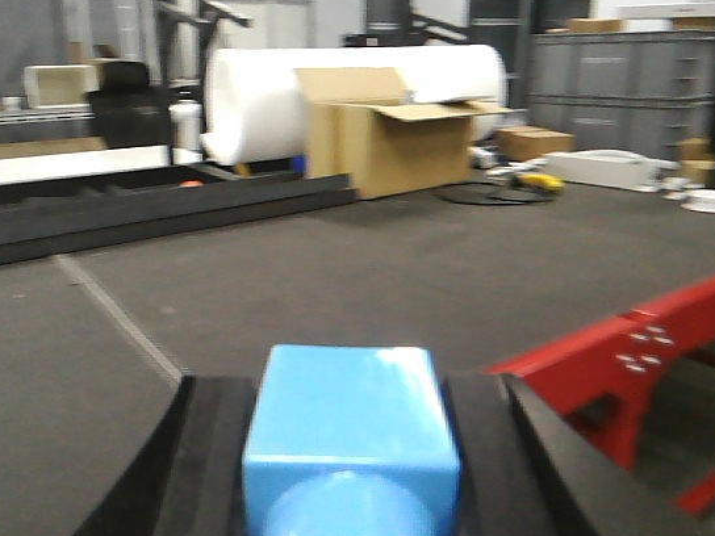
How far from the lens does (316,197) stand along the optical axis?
79.03 inches

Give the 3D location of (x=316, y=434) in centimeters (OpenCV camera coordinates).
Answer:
(-0.6, 2.4, 9.4)

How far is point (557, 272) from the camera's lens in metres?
1.183

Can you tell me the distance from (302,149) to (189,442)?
2.385 meters

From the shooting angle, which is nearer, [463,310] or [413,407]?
[413,407]

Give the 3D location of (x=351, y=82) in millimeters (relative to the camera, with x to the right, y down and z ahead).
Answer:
(-22, -681, 2361)

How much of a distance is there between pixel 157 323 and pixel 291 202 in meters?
0.979

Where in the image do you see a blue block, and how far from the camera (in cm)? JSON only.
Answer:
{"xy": [352, 451], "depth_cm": 9.1}

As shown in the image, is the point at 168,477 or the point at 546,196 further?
the point at 546,196

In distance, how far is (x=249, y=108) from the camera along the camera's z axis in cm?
227.7

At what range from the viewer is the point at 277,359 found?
4.62 inches

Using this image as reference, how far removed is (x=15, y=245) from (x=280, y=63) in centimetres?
115.7

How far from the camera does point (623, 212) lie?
1684mm

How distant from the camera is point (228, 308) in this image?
106.5 centimetres

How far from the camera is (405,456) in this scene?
0.091 meters

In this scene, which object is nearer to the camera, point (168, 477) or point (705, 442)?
point (168, 477)

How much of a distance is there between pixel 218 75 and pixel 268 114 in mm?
216

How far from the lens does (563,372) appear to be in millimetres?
842
